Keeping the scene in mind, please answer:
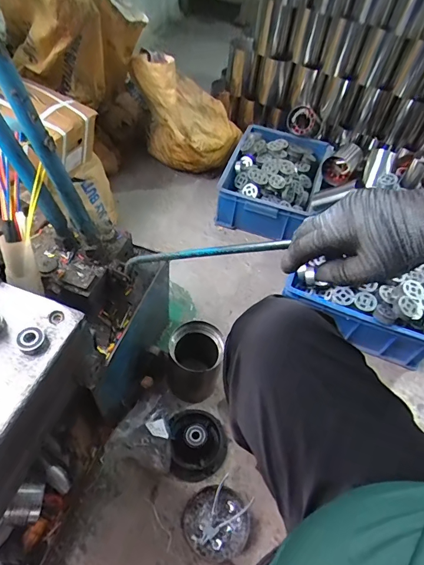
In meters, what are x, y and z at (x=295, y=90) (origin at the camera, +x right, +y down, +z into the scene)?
(0.336, -0.768, 1.556)

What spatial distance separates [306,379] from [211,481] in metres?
0.514

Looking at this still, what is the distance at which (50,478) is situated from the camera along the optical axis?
29.47 inches

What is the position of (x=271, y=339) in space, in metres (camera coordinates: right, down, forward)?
(0.068, 0.065, 0.441)

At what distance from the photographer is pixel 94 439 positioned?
81.5 centimetres

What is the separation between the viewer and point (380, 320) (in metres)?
0.936

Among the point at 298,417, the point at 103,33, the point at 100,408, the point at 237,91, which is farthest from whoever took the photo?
the point at 237,91

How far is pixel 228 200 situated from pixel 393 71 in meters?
0.768

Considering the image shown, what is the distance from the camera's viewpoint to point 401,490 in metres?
0.373

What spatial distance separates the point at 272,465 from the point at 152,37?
251.8 cm

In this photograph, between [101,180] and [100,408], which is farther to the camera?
[101,180]

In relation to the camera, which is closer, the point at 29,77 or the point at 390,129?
the point at 29,77

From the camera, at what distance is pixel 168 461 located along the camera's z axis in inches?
31.71

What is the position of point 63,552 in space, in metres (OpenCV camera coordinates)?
(-0.278, 0.504, 0.725)

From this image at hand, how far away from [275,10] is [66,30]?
687 millimetres

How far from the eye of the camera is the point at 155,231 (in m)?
1.206

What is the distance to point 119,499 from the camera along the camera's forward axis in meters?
0.772

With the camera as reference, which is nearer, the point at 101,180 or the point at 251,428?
the point at 251,428

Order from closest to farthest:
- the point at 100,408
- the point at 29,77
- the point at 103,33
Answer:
the point at 100,408 → the point at 103,33 → the point at 29,77

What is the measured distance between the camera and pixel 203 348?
3.121ft

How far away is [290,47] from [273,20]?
10.0cm

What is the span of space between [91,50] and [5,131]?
659 mm

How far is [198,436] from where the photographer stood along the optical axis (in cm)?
80.7
